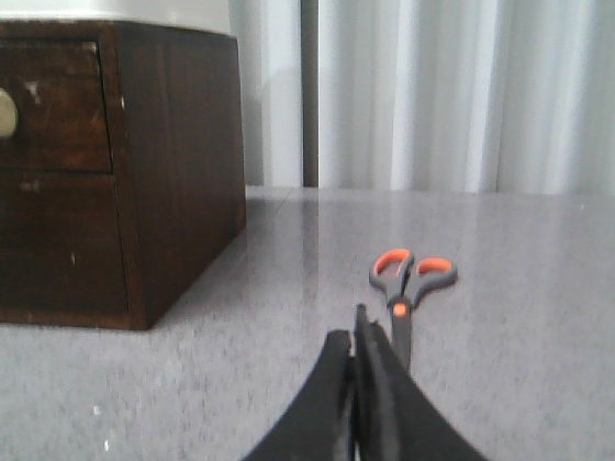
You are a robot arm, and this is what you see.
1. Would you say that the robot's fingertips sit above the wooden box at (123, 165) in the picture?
No.
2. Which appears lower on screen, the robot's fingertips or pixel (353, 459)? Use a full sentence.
Pixel (353, 459) is lower in the camera image.
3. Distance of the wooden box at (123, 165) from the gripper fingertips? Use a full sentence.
The straight-line distance between the gripper tips and the wooden box is 28.6cm.
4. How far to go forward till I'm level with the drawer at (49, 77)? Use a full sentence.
The approach-axis offset between the TCP and the drawer at (49, 77) is 24.5cm.
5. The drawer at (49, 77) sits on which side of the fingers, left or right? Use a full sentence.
From the hand's current position, the drawer at (49, 77) is to the left.
